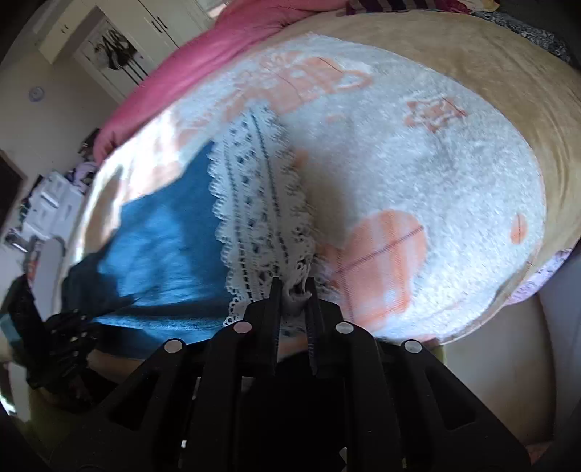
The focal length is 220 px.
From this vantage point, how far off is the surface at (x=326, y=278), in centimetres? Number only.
13.7
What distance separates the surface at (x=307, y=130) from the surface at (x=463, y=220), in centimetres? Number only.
15.8
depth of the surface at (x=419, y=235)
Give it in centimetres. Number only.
12.2
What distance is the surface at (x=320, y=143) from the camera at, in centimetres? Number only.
18.4
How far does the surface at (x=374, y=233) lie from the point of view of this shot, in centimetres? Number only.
13.4
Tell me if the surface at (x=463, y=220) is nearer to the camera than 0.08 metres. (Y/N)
N
